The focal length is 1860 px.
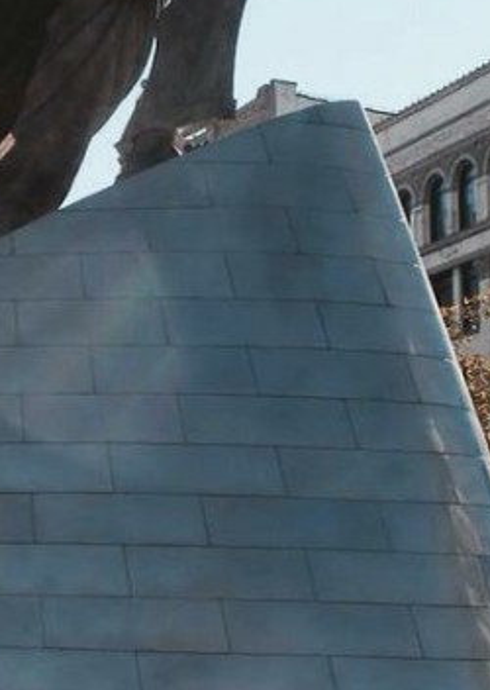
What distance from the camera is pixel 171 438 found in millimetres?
6898

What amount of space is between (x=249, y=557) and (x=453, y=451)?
3.28 feet

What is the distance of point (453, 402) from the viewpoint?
7366mm

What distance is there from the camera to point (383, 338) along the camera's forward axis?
7372 millimetres

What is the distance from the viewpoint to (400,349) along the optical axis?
290 inches

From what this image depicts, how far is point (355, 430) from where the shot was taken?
7.06 meters

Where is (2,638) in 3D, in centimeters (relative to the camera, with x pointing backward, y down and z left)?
(-648, 103, 85)

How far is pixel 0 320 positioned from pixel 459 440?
6.00ft

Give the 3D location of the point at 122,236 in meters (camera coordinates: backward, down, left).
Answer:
(-7.40, -0.43, 0.49)

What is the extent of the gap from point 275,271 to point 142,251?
1.76 feet

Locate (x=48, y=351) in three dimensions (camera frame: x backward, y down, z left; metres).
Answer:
(-7.08, 0.03, 0.75)

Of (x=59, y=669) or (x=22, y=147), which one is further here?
(x=22, y=147)

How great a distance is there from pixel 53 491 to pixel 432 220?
177 ft

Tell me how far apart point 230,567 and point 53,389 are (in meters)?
0.99

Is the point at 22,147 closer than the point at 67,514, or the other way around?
the point at 67,514

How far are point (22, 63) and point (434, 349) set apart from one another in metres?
3.27

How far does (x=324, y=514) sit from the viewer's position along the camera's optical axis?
6.83 m

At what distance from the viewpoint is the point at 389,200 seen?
7926 mm

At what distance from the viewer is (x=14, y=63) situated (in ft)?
31.8

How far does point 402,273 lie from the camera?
765 centimetres
